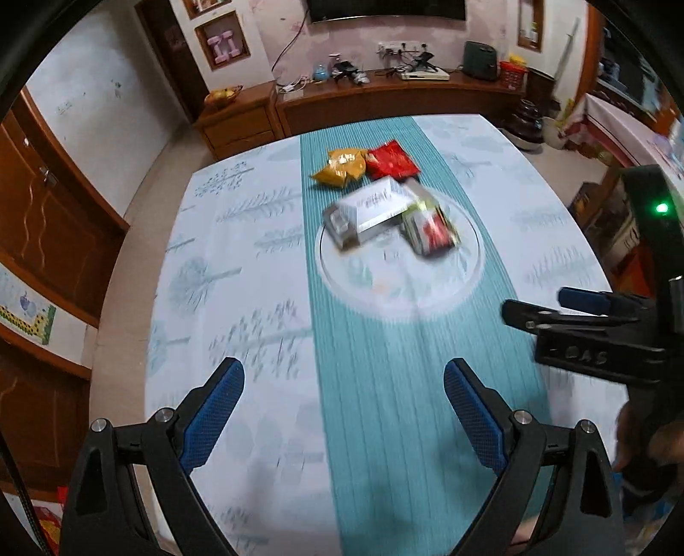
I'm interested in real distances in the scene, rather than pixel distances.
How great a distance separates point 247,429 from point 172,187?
2135 millimetres

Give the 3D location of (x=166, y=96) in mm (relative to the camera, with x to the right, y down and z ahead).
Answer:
(-2004, -2219, 1885)

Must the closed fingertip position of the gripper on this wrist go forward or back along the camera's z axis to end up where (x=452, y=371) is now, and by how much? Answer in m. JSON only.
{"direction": "back", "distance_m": 0.030}

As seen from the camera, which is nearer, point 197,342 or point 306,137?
point 197,342

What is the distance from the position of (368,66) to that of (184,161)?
1717mm

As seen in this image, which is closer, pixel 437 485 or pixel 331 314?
pixel 437 485

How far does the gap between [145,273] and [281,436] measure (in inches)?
60.90

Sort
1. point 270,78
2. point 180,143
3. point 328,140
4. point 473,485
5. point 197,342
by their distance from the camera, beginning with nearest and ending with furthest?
point 473,485, point 197,342, point 328,140, point 270,78, point 180,143

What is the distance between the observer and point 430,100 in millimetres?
1273

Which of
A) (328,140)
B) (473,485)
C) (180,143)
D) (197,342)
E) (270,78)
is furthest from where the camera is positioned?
(180,143)

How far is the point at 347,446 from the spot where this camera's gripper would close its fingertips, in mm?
127

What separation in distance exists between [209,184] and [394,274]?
378mm

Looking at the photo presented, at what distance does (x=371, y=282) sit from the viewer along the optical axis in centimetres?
27.4

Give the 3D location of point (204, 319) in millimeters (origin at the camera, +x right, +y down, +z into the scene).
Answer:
(-164, 36, 285)

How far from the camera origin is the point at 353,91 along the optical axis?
3.962ft

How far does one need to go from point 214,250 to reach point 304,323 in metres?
0.177

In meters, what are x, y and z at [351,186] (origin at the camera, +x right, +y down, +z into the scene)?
(0.015, -0.143, 0.347)

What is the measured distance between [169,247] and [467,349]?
440mm

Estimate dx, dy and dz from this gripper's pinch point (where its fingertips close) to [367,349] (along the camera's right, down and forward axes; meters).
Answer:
(0.025, 0.022, 0.112)

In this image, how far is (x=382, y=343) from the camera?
24.2cm

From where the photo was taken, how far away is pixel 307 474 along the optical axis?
0.194 meters

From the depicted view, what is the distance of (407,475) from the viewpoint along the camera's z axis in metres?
0.182

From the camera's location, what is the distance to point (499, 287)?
0.247m

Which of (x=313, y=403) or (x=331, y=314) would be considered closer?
(x=313, y=403)

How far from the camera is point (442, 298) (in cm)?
25.3

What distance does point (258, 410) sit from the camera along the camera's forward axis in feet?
0.749

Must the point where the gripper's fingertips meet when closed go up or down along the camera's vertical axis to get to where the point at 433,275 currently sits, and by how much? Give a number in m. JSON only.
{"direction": "up", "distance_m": 0.050}
